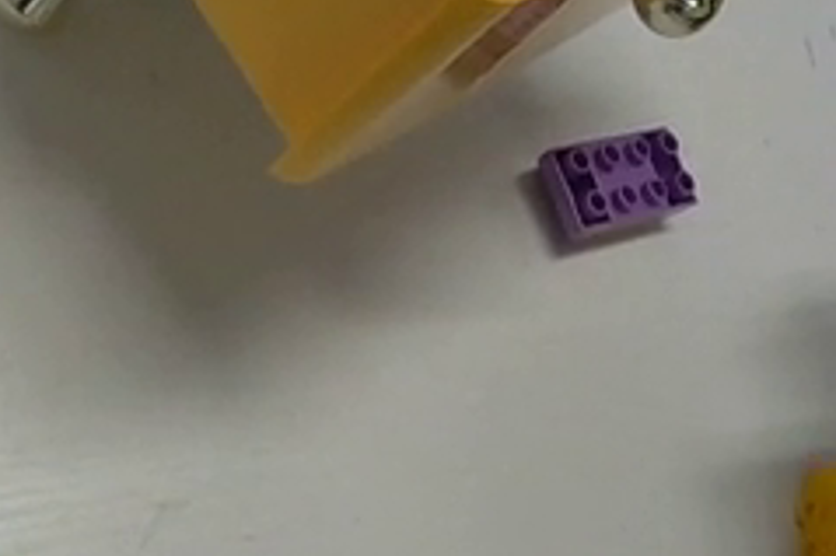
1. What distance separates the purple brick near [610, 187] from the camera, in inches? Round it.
19 inches
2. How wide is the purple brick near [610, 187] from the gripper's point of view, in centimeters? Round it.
3 centimeters
